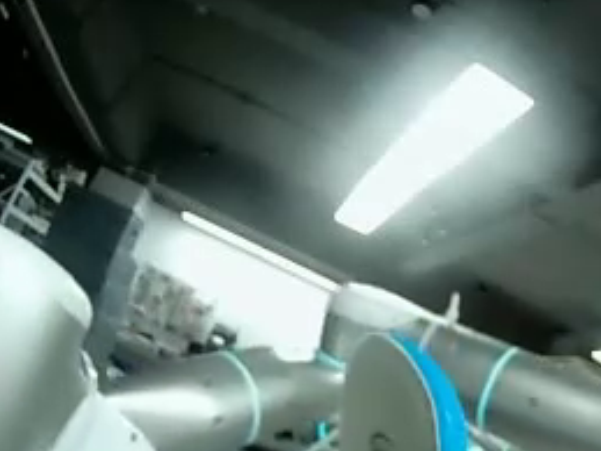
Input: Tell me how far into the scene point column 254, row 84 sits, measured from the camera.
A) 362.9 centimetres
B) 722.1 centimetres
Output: A
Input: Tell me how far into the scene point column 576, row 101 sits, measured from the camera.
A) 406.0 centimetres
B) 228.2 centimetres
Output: B
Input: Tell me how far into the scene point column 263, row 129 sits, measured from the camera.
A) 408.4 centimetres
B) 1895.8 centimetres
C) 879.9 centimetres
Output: A
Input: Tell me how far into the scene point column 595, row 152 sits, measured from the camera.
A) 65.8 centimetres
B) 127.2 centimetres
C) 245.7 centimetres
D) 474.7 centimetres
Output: C
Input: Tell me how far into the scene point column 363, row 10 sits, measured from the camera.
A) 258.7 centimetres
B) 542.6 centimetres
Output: A
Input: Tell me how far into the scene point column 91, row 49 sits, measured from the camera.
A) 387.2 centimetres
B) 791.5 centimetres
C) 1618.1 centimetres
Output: A
